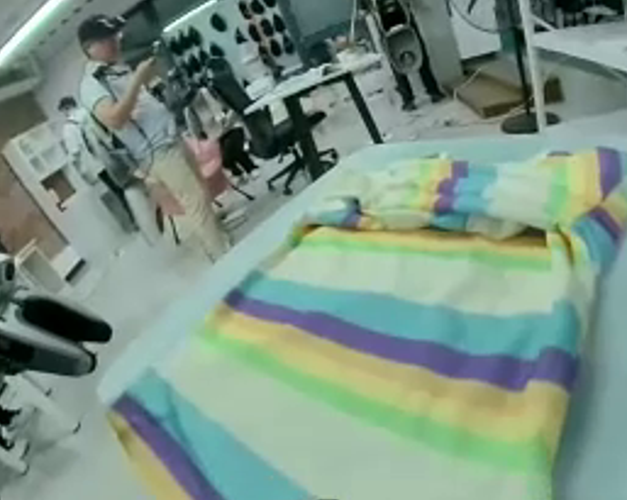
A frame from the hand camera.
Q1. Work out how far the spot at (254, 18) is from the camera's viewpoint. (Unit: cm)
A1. 474.7 cm

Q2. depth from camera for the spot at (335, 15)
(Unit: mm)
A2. 4568 mm

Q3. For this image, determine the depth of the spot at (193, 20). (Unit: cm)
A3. 484.6 cm

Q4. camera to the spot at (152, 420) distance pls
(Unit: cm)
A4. 32.4 cm

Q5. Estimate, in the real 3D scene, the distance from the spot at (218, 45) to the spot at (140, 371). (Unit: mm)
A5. 5480 mm

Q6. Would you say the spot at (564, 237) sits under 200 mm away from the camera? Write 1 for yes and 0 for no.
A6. 0

